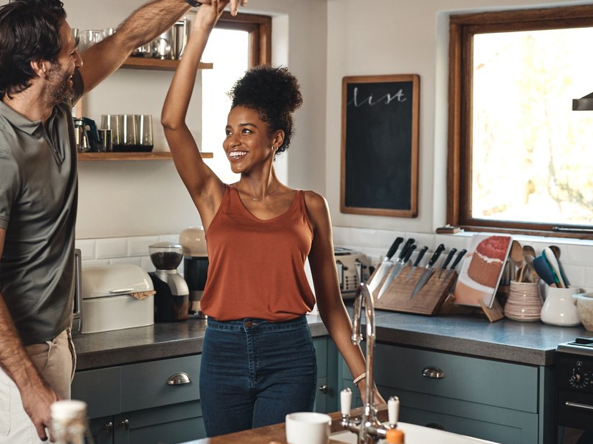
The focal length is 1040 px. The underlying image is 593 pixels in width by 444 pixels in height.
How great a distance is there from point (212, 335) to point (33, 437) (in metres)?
0.57

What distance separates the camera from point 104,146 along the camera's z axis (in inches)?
160

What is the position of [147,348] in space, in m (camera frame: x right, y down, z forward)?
(-0.51, 0.44, 3.55)

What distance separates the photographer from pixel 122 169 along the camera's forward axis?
4.35m

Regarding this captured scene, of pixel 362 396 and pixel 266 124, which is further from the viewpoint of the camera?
pixel 266 124

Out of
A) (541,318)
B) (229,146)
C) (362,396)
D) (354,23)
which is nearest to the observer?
(362,396)

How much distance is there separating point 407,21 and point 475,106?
1.66 ft

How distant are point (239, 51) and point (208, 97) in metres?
0.31

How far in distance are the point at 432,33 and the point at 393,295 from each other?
122 centimetres

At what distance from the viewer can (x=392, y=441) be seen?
1.70 m

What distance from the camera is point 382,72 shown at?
16.3ft

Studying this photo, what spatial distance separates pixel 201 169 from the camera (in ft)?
9.39

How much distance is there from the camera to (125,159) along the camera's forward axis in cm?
413

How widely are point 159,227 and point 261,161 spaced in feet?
5.44

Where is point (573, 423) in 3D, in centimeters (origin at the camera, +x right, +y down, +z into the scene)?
(96, 70, 367)

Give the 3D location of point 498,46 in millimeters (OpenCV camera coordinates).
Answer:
(919, -801, 4744)

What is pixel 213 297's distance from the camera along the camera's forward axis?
2.80 metres

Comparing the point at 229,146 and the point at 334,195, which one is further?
the point at 334,195

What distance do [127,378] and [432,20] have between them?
2267 millimetres

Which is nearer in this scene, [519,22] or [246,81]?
[246,81]

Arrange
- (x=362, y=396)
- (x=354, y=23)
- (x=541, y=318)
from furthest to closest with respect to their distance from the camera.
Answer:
(x=354, y=23) > (x=541, y=318) > (x=362, y=396)

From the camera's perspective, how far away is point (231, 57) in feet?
16.0

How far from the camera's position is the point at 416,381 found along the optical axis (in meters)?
4.02
